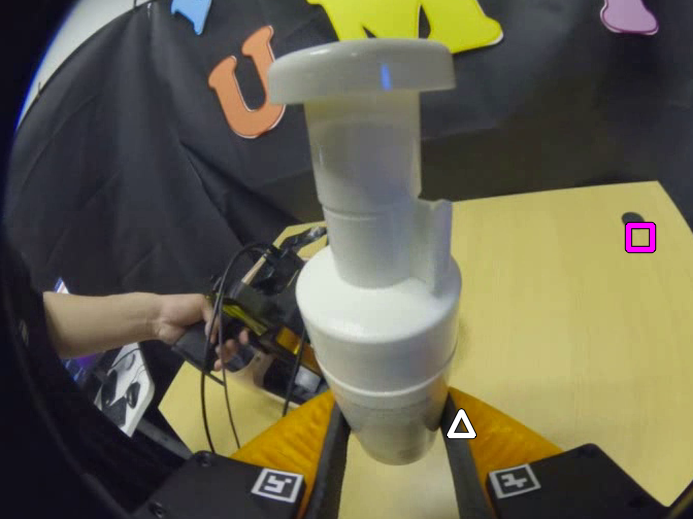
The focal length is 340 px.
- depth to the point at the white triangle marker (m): 0.11
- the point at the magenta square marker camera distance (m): 0.43
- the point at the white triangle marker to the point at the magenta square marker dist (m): 0.58
